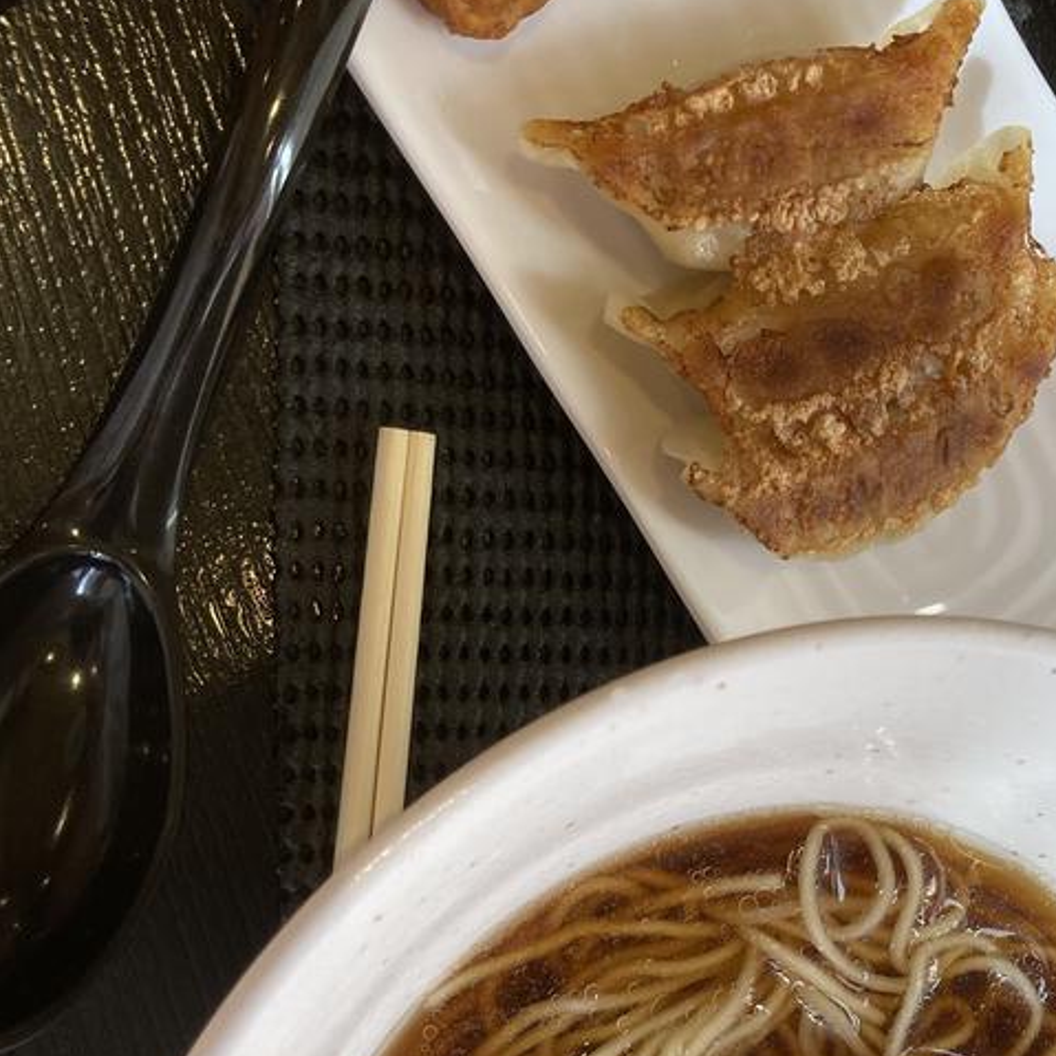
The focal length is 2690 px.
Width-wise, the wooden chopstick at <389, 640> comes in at one centimetre.
